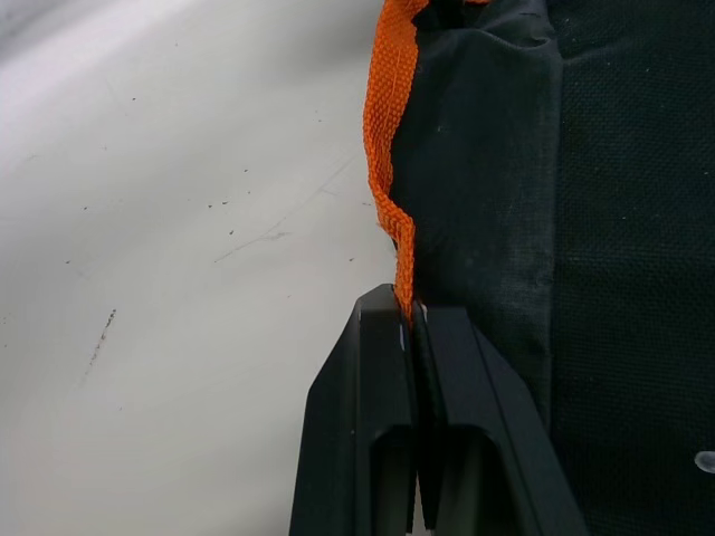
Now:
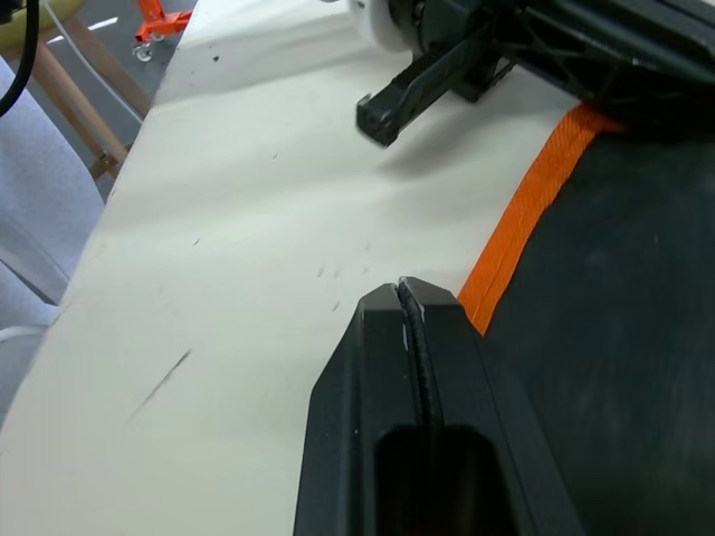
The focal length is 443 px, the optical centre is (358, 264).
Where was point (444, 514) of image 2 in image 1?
on the gripper
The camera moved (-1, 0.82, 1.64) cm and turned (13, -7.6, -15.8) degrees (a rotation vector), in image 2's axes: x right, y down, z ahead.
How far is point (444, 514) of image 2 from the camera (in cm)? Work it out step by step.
Same point in image 1: it moves with the camera, so can't triangulate
Estimated depth ≈ 6.1 cm
